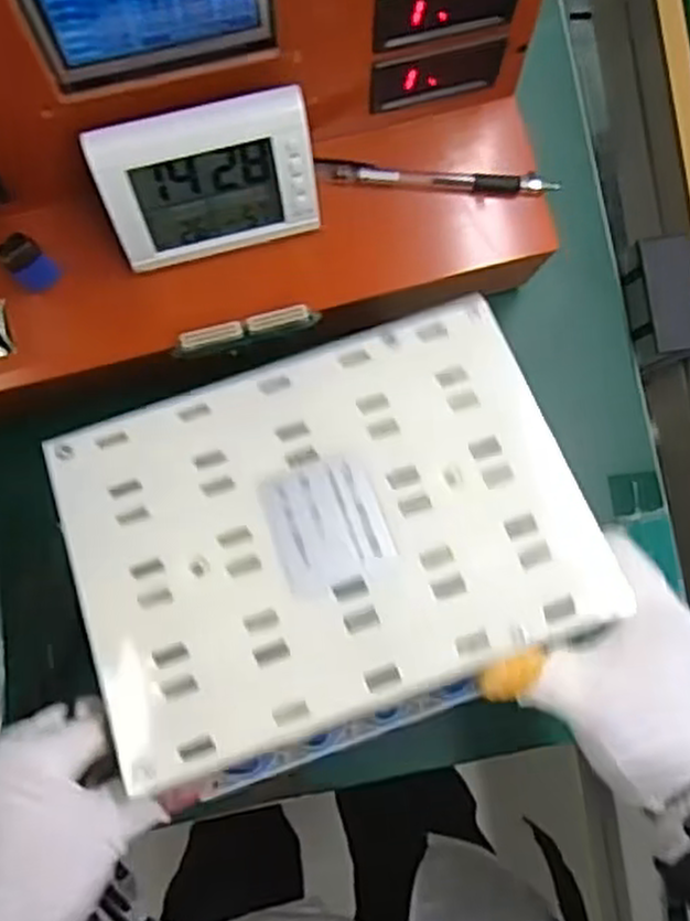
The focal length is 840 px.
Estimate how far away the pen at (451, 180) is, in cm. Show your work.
Edge pixels: (316, 172), (556, 189)
Actual size across the line of sight ≈ 14.7 cm
Size in the image = √((556 − 316)² + (189 − 172)²) = 241 px
Depth = focal length × actual size ÷ size in the image = 840 × 14.7 ÷ 241 = 51.2 cm
